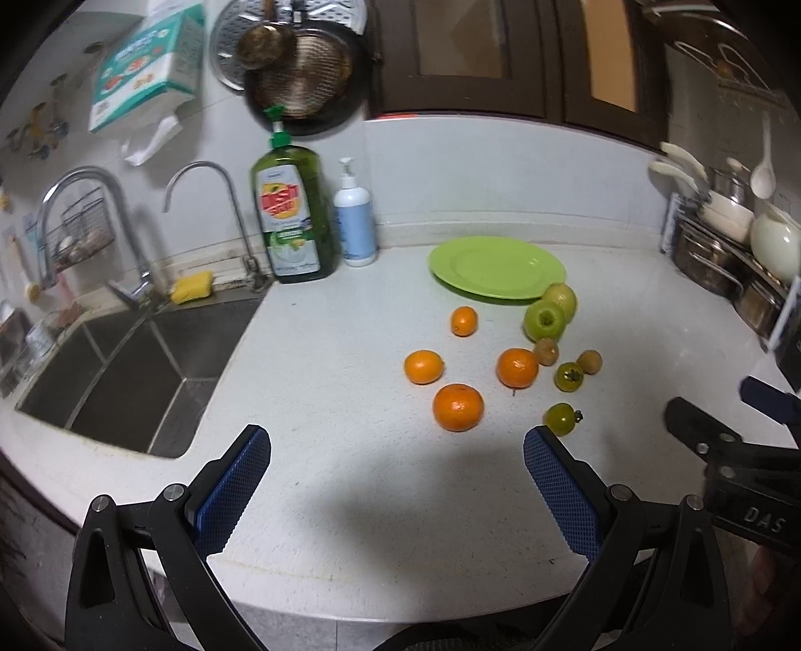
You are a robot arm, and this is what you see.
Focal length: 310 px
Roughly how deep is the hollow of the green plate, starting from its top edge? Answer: 1.5 cm
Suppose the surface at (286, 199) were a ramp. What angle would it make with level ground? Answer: 89 degrees
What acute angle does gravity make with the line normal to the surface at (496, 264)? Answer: 1 degree
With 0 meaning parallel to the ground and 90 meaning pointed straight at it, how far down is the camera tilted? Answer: 36 degrees
